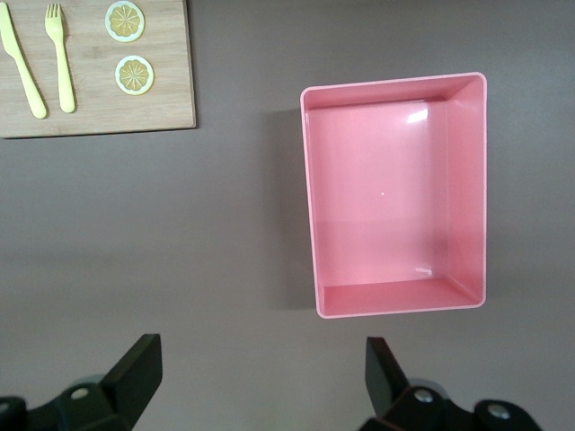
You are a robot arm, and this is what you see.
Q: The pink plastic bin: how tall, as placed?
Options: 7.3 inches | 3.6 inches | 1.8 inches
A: 3.6 inches
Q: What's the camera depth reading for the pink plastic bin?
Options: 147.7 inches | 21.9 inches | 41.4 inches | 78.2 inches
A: 21.9 inches
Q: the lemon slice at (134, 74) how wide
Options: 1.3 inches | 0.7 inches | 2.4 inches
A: 2.4 inches
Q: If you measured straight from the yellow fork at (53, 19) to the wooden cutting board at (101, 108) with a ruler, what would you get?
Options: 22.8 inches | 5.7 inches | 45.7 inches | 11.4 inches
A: 5.7 inches
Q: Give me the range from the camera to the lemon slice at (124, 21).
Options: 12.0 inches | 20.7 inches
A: 20.7 inches
